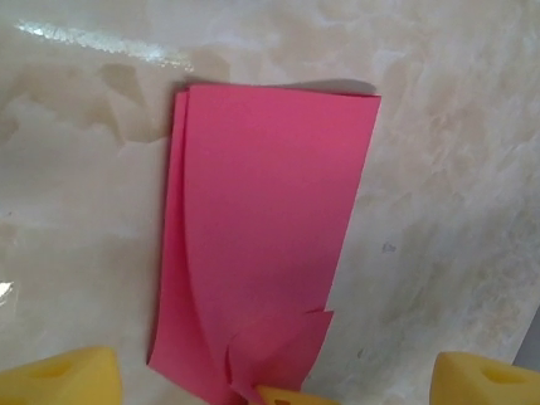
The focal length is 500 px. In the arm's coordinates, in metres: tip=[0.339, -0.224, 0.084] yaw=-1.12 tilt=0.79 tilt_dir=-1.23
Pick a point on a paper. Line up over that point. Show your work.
Paper: at (268, 160)
Going straight down, the gripper lands at: (98, 226)
Offset right in the image ~ 0.061 m
Offset up in the image ~ 0.000 m
Image right, in the arm's axes = (cos(yaw), sin(yaw)) = (cos(-1.12), sin(-1.12)) = (0.436, -0.900)
Image up, in the arm's axes = (-sin(yaw), cos(yaw)) = (0.900, 0.436)
Move = offset right * image right + offset up * image up = 0.061 * (0.436, -0.900) + 0.000 * (0.900, 0.436) = (0.027, -0.055) m
Target = tip + move = (0.339, -0.224) + (0.027, -0.055) = (0.366, -0.279) m
Distance to move = sqrt(0.027**2 + (-0.055)**2) = 0.061 m
Lined up before moving (within 0.02 m)? 0.061 >= 0.02, so no
